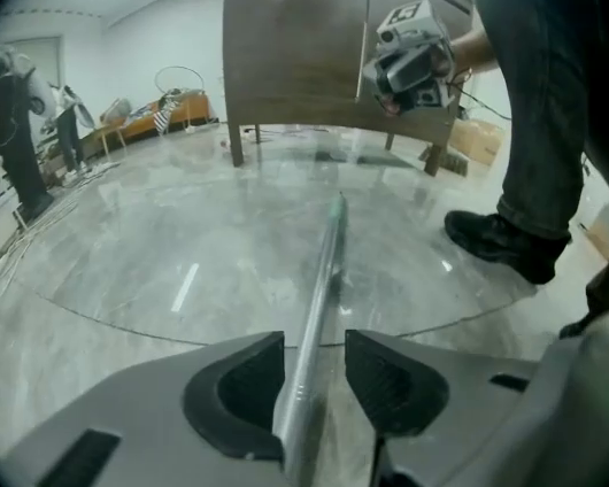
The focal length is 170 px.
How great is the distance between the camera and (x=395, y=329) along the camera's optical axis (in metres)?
0.161

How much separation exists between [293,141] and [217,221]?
0.715 meters

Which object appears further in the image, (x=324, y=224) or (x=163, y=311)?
(x=324, y=224)

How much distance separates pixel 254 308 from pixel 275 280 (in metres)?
0.043

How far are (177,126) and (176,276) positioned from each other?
3297 millimetres

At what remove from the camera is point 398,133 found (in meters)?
0.483

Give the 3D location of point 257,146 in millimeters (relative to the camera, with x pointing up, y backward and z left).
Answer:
(457, -744, 224)

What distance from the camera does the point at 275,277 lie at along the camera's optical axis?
0.694 feet

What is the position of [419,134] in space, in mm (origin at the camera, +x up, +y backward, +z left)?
(391, -480, -406)

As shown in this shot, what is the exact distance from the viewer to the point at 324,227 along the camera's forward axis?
29.3 centimetres

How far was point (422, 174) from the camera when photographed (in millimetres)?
596

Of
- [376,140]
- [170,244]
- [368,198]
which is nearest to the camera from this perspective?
[170,244]

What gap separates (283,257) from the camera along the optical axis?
238mm

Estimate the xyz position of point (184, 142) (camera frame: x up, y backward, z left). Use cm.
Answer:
(73.0, -103.3, 88.8)

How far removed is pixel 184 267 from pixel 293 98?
1.680 feet

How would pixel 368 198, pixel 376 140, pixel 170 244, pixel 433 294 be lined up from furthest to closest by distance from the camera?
pixel 376 140
pixel 368 198
pixel 170 244
pixel 433 294

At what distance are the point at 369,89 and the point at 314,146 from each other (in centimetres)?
39.9

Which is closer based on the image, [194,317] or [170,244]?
[194,317]

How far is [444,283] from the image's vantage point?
0.671 ft

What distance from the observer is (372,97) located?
1.342ft

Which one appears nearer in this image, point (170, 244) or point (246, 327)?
point (246, 327)

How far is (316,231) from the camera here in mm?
284

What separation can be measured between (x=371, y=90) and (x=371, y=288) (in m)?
0.567
